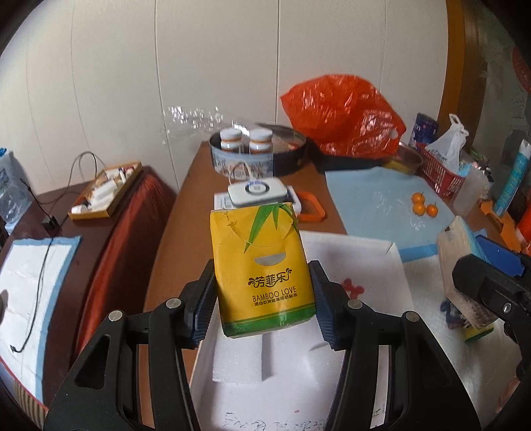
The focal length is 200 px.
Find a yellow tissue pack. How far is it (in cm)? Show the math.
Pixel: (262, 274)
Edges: (215, 275), (306, 261)
Size in pixels = sqrt((306 - 215)^2 + (275 - 261)^2) = 92 px
True size: about 4.7 cm
Distance from the camera = focal length * true size / size in pixels = 200 * 4.7 / 92 = 10.2 cm
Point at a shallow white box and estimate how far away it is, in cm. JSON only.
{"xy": [295, 377], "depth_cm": 17.7}
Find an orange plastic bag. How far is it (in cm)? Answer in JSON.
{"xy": [340, 111], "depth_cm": 41.0}
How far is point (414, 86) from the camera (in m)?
0.53
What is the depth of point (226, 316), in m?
0.09
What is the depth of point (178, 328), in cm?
6.4
